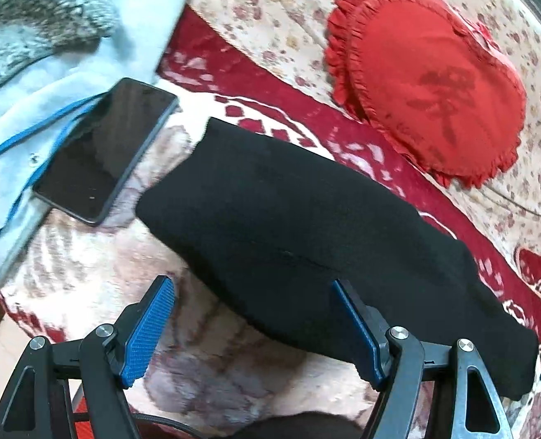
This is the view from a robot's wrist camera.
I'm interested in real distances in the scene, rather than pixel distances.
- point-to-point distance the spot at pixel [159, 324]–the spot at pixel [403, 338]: 94 mm
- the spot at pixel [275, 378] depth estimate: 148 mm
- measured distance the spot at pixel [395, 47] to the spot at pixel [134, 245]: 411 mm
